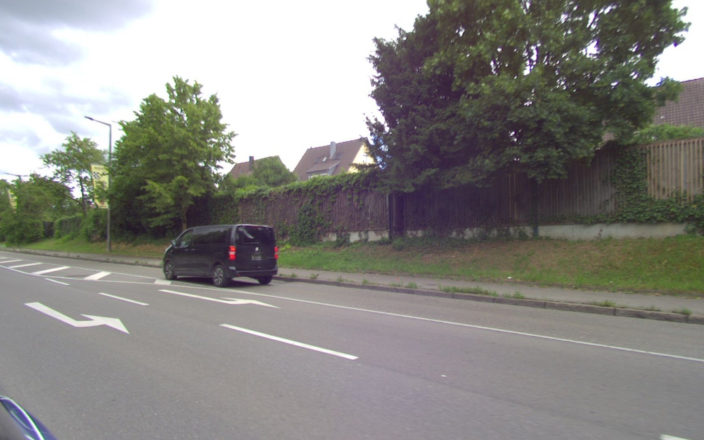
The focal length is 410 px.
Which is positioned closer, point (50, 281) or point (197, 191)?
point (50, 281)

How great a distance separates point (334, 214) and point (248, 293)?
31.6ft

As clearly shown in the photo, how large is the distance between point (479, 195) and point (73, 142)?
1862 inches

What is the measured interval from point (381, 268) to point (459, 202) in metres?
4.50

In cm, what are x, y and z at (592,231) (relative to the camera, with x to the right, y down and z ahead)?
(821, 37, 1374)

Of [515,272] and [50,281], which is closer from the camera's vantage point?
[515,272]

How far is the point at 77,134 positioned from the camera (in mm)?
45951

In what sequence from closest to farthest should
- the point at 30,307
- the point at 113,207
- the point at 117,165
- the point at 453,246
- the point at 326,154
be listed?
the point at 30,307 → the point at 453,246 → the point at 117,165 → the point at 113,207 → the point at 326,154

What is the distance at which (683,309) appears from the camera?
24.4ft

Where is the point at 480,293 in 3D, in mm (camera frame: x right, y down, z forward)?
(3188, 1770, 9962)

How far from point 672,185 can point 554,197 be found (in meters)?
3.39

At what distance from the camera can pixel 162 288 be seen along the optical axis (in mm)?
12236

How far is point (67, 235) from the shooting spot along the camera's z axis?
58.2 metres

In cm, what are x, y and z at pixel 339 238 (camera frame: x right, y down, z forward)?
(-62, 88, 2018)

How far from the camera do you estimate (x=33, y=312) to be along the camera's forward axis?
827 centimetres

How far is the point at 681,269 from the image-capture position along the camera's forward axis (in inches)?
409

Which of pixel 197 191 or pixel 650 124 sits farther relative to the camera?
pixel 197 191

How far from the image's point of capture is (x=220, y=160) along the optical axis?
27626mm

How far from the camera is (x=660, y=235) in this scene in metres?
12.5

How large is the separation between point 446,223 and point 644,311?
388 inches

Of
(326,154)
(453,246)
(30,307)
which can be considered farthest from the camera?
(326,154)

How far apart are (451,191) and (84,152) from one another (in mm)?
43647

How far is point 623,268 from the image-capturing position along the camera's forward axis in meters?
11.2
